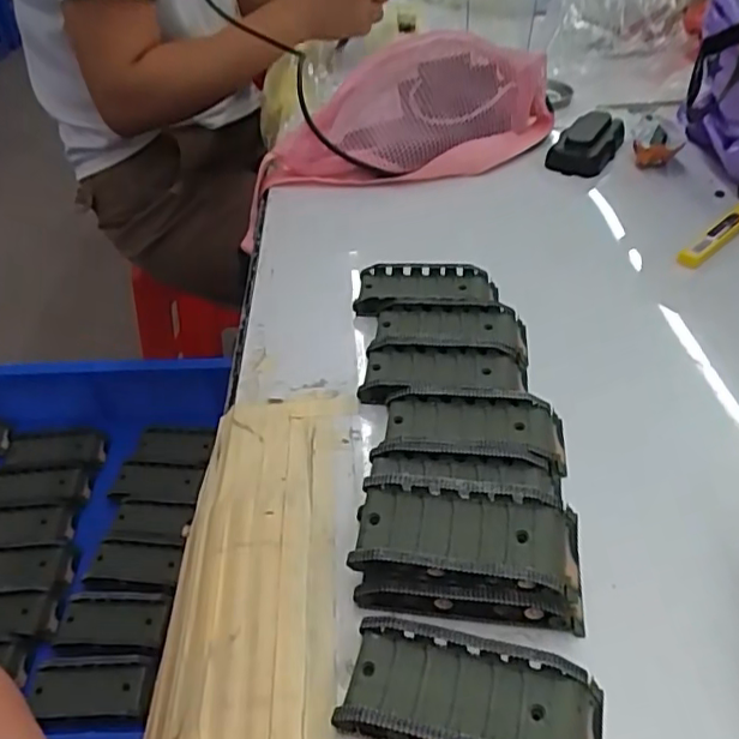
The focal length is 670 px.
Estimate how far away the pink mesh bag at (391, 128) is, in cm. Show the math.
Endpoints: (259, 169), (546, 71)
Real span ≈ 28.6 cm
Span in the image = √((546 - 259)² + (169 - 71)²) = 303 px
Depth = focal length × real span / span in the image = 670 × 28.6 / 303 = 63.2 cm
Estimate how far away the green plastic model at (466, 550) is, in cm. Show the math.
Endpoints: (347, 555), (581, 585)
Real span ≈ 10.4 cm
Span in the image = √((581 - 347)² + (585 - 555)²) = 236 px
Depth = focal length × real span / span in the image = 670 × 10.4 / 236 = 29.5 cm
